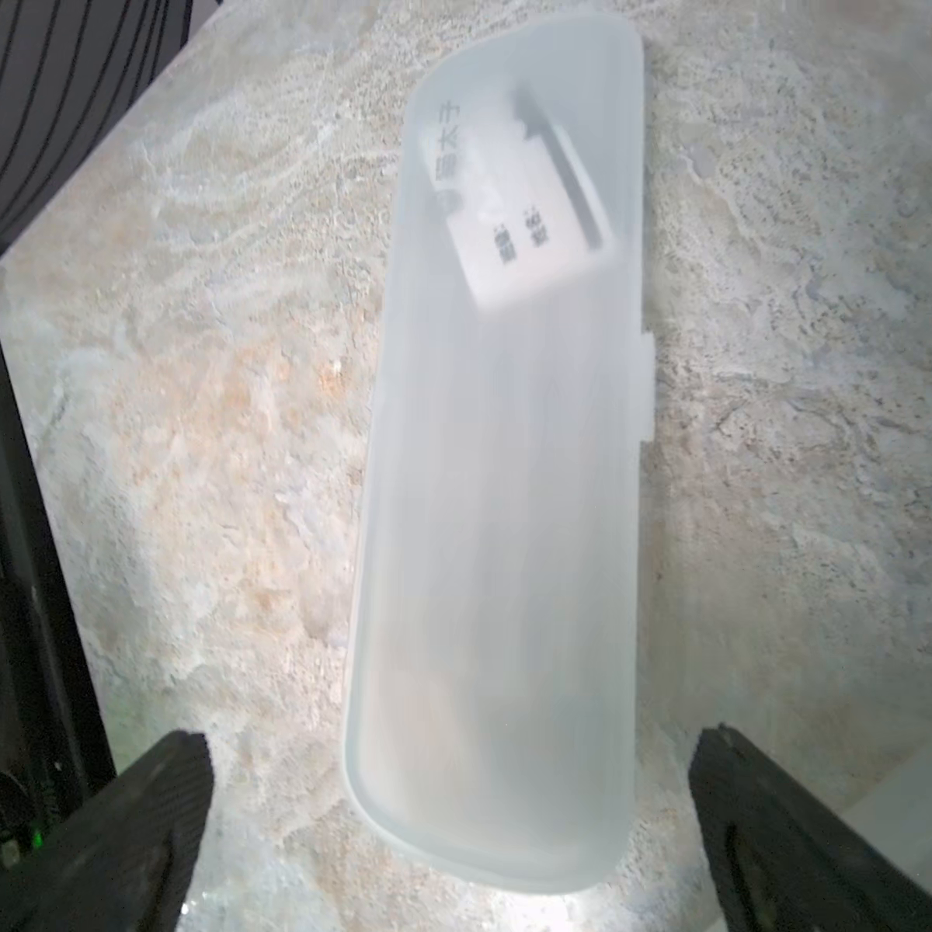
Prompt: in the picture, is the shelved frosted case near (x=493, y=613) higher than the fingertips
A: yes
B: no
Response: A: yes

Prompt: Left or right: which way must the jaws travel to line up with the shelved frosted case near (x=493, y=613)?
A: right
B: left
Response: A: right

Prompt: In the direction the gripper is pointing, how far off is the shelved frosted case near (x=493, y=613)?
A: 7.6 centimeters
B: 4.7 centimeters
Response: B: 4.7 centimeters

